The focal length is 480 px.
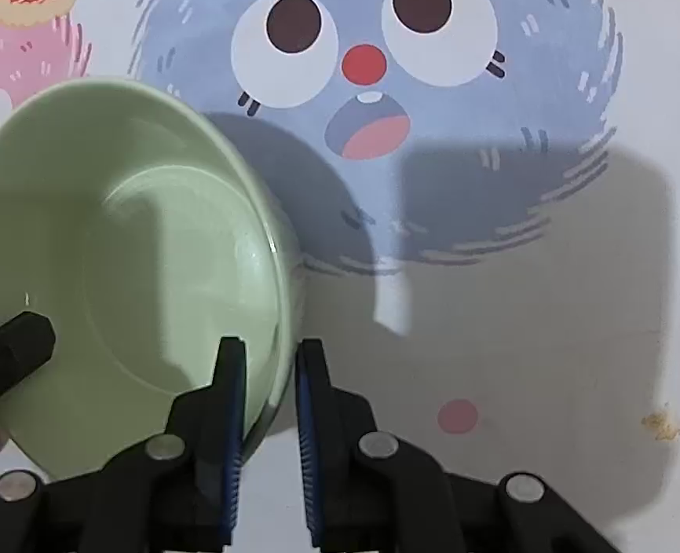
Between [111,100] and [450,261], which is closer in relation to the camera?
[111,100]

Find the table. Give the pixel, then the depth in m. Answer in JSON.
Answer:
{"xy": [641, 288], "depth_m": 0.140}

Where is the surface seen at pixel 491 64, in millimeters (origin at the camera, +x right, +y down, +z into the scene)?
(52, -67, 142)

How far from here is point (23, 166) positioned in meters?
0.123

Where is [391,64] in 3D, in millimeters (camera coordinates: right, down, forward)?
(19, -69, 148)

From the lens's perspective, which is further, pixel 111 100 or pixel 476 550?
pixel 111 100

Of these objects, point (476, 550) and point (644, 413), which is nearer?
point (476, 550)

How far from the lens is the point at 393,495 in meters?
0.071

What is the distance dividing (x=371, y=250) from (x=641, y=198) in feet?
0.310

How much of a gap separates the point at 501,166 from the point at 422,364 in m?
0.069

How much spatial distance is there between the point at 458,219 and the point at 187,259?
0.089 metres

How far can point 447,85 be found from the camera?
0.478 ft

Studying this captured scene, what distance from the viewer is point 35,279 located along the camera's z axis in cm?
14.6

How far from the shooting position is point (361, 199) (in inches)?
6.11

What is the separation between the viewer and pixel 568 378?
147 millimetres

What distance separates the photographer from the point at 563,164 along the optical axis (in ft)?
0.463

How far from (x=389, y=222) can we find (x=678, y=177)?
104 mm

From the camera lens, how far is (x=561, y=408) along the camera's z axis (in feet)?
0.488
